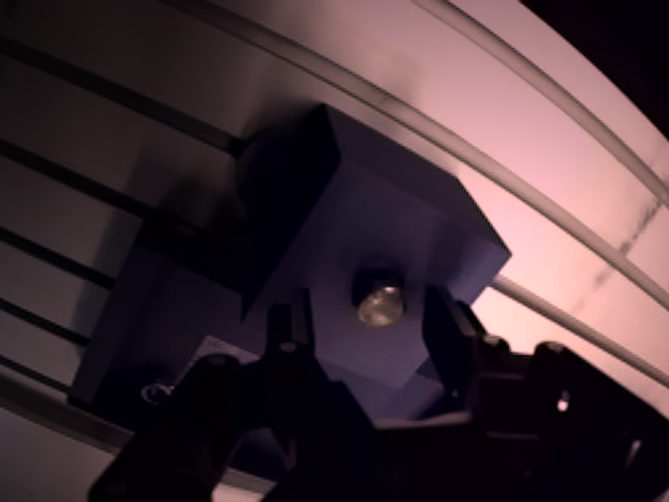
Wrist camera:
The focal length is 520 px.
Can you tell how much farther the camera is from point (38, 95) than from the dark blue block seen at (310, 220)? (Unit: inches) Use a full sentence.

Taking the dark blue block seen at (310, 220) as the reference, point (38, 95) is farther away by 1.2in.

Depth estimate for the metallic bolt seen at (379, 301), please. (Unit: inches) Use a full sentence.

From the lens, the metallic bolt seen at (379, 301) is about 7.0in away.

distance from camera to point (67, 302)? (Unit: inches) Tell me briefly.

The estimated depth of point (67, 302) from the camera is 10.2in.

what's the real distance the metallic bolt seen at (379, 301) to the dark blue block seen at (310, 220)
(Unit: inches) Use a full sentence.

Measured in 3D, the distance from the metallic bolt seen at (379, 301) to the dark blue block seen at (310, 220) is 1.5in.

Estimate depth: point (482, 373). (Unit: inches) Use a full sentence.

Seen from the camera, point (482, 373) lies at a depth of 4.7in.

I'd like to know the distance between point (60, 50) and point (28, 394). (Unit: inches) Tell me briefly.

As the crow flies, point (60, 50) to point (28, 394) is 9.1in.

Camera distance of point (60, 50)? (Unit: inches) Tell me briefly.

The depth of point (60, 50) is 7.5in.

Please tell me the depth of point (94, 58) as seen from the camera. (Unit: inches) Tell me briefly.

From the lens, point (94, 58) is about 7.7in away.

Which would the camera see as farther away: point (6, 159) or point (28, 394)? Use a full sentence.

Measured from the camera, the farther of point (6, 159) and point (28, 394) is point (28, 394).

